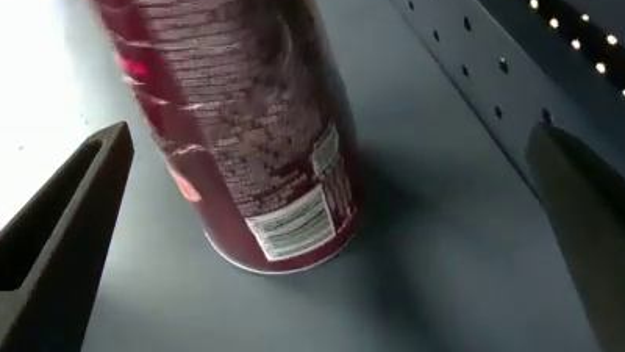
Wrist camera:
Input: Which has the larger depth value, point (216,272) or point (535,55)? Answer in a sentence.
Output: Point (216,272), it's more distant.
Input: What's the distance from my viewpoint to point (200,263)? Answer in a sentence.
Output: That's 20.0 cm.
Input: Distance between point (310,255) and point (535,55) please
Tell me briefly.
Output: Roughly 9.9 cm in a straight line.
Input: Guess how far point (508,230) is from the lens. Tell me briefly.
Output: 18.7 cm.
